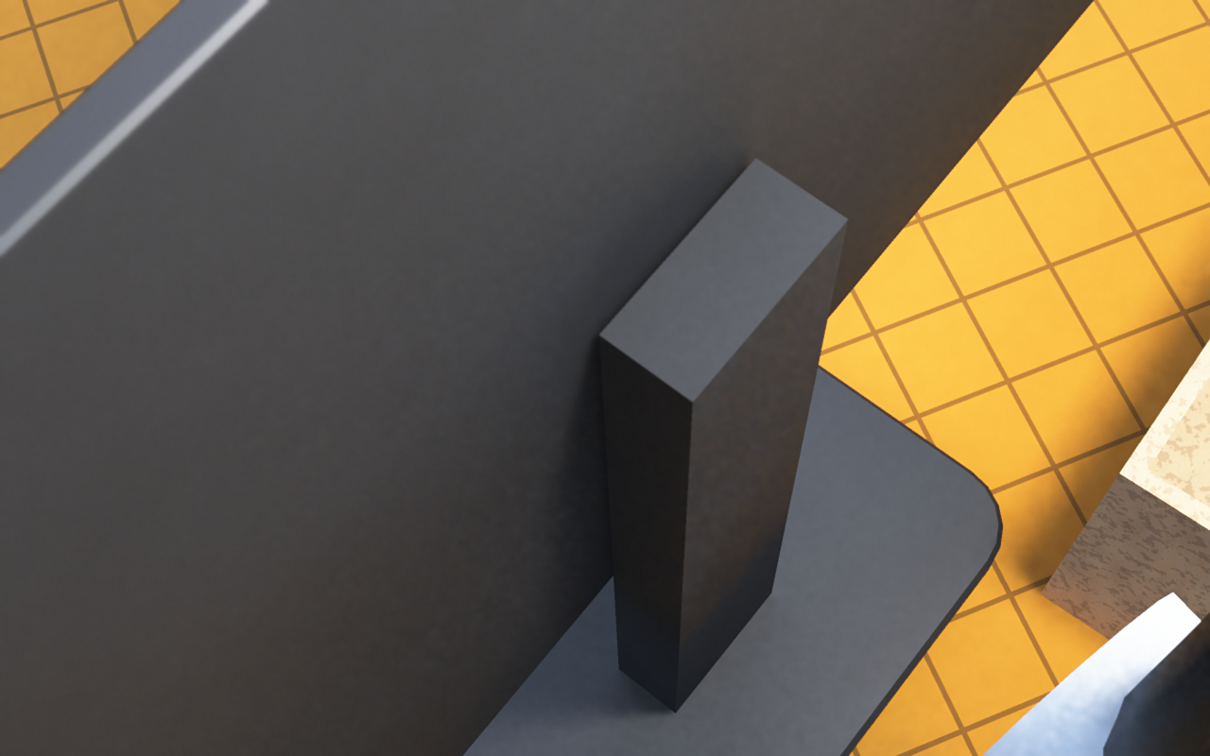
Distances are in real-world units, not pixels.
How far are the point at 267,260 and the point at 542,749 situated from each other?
1.310 feet

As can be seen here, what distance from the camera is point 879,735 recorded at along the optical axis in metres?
0.629

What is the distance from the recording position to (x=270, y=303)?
256 millimetres

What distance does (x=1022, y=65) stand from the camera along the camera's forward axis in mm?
588

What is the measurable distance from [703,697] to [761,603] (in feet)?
0.127

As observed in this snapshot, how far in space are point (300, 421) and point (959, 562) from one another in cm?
40.0

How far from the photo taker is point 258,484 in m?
0.289

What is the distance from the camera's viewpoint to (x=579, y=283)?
359 millimetres

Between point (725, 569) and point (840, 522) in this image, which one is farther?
point (840, 522)

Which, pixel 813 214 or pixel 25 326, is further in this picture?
pixel 813 214

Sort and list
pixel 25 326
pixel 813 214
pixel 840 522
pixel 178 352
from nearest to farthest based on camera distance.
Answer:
pixel 25 326 < pixel 178 352 < pixel 813 214 < pixel 840 522

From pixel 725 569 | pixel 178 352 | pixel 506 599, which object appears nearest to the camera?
pixel 178 352

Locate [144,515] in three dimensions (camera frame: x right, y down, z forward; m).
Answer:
(-0.067, 0.020, 0.263)

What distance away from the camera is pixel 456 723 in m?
0.491

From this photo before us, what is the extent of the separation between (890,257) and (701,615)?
0.700 ft

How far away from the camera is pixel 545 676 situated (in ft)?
2.066

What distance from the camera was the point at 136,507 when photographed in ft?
0.850

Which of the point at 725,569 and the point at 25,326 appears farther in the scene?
the point at 725,569

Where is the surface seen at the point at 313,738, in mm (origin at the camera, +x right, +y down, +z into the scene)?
(-63, 78, 394)

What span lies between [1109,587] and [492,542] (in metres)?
0.273

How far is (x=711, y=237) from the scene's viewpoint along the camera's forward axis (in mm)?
393

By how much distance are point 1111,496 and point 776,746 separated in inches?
5.74

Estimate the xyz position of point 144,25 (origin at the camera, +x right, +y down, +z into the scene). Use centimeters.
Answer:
(-19.2, -14.7, 75.7)
